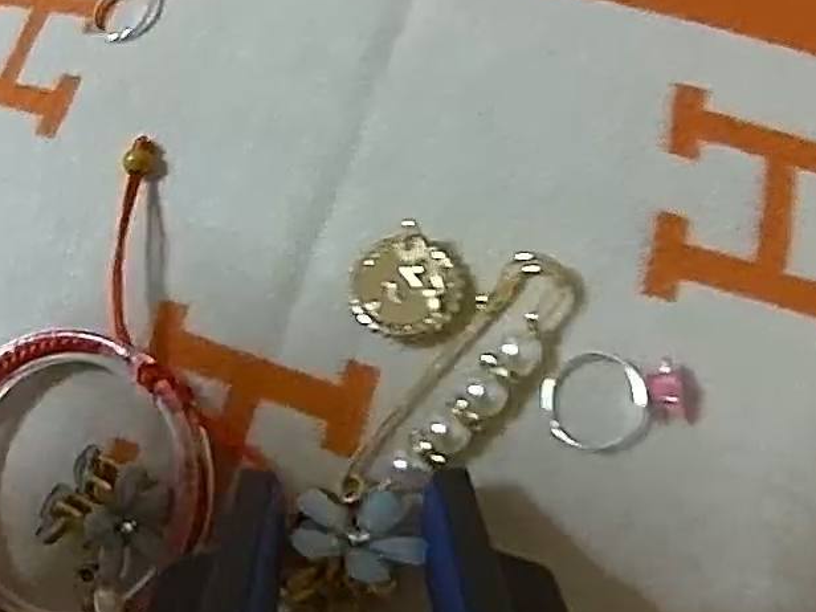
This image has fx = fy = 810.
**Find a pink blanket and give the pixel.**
No pink blanket visible

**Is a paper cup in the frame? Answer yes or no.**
No

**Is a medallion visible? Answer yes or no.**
Yes

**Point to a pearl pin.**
(x=482, y=391)

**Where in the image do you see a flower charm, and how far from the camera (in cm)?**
(x=357, y=530), 12.9 cm

